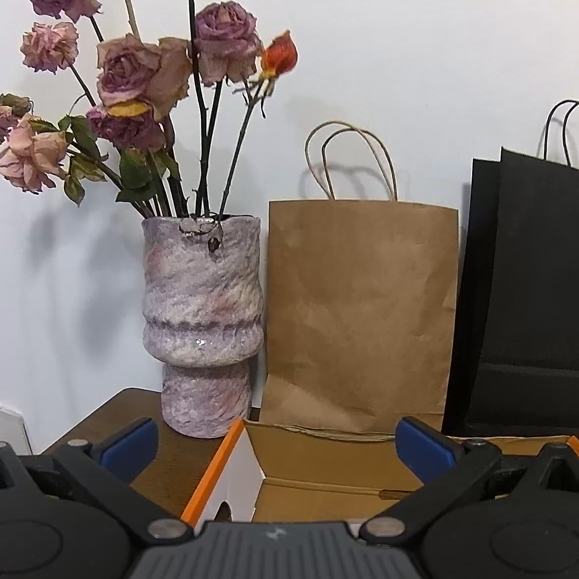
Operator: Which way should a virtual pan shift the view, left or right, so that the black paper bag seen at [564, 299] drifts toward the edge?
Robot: left
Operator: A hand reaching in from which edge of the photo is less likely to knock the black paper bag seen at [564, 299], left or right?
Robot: left
